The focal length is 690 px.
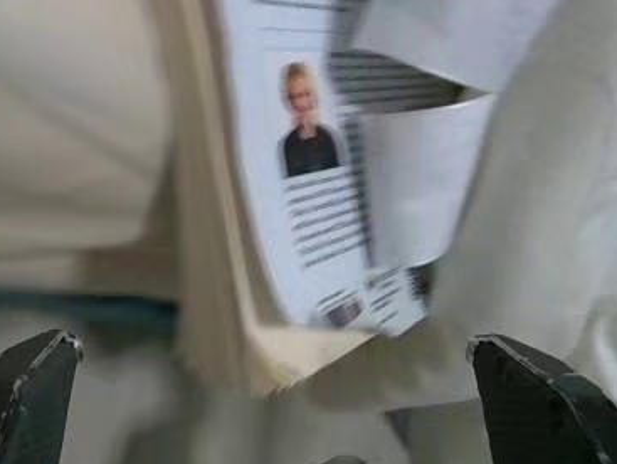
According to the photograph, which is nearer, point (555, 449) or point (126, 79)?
point (555, 449)

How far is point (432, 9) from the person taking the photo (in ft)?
0.677

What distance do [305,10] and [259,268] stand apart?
3.03 inches

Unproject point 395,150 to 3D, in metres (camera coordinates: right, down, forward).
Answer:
(0.026, -0.025, 0.219)

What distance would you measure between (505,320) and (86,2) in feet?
0.533

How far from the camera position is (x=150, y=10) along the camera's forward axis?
0.184 meters

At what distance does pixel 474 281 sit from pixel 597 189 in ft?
0.151

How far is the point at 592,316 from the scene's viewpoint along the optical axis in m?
0.248

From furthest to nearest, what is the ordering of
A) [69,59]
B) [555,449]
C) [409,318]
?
[409,318] > [69,59] > [555,449]

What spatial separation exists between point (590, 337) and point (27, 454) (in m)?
0.217

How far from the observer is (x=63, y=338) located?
3.93 inches

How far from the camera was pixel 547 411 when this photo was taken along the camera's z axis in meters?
0.092

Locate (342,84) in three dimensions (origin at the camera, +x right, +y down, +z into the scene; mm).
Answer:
(10, -45, 217)

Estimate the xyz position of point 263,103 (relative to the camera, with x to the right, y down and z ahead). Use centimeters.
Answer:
(-1.3, -3.6, 19.8)

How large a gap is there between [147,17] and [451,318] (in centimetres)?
14.1

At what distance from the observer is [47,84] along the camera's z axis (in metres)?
0.173

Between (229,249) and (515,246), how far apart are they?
0.090 m

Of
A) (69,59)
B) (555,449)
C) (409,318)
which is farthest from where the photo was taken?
(409,318)

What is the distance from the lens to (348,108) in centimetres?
22.0

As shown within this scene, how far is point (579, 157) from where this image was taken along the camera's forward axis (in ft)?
0.696

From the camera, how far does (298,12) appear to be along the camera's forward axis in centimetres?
20.7

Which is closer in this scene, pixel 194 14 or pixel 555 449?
pixel 555 449
